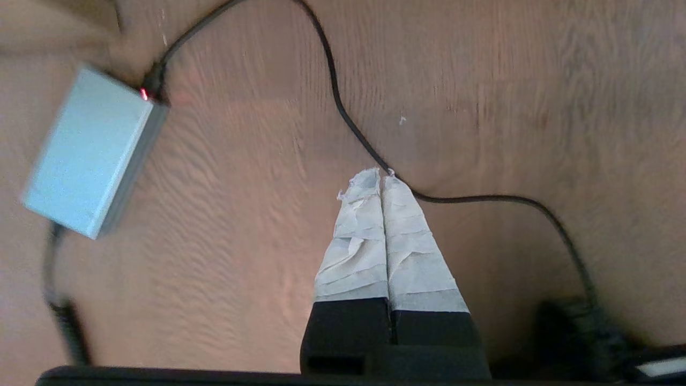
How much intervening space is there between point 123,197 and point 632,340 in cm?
90.3

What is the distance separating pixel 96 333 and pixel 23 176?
28.0 cm

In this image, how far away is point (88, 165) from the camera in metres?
0.481

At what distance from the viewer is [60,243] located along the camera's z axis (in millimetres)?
556

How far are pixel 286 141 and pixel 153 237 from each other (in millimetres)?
268

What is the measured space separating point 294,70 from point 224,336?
45.5 centimetres

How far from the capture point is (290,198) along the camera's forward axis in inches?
21.92

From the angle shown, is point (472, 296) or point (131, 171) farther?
point (472, 296)

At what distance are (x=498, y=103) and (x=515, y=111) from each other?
31 mm

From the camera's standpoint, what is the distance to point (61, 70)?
512 mm

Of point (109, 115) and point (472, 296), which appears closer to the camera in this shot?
point (109, 115)

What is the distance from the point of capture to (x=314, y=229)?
1.860ft

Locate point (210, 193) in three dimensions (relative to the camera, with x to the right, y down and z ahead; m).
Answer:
(-0.211, -0.007, 0.550)

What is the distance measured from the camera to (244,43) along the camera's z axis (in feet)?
1.686

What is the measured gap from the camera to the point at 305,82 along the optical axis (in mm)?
527

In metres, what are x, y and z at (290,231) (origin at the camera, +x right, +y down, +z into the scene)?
(-0.086, 0.054, 0.566)

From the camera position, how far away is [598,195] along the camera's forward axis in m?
0.578

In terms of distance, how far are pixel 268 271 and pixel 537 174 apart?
0.471m

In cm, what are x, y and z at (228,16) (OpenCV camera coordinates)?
(-17.0, -26.7, 50.6)

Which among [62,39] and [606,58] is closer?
[62,39]

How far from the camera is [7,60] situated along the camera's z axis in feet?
1.665
